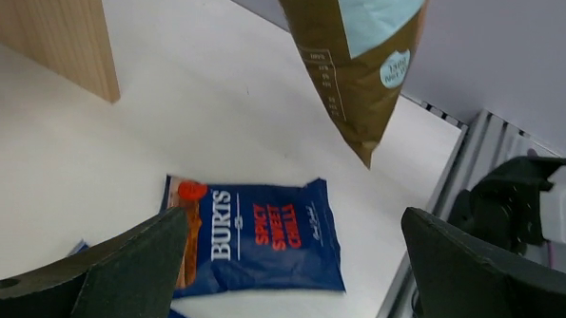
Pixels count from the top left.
[INFO] Euclidean distance to the shelf leg at (55, 17) from fingertips: 40.8 cm
[INFO] the hanging Cassava bag at (363, 27) distance from viewpoint: 21.0 cm
[INFO] the hanging Cassava bag at (363, 27) side-to-side offset: 3.6 cm to the right
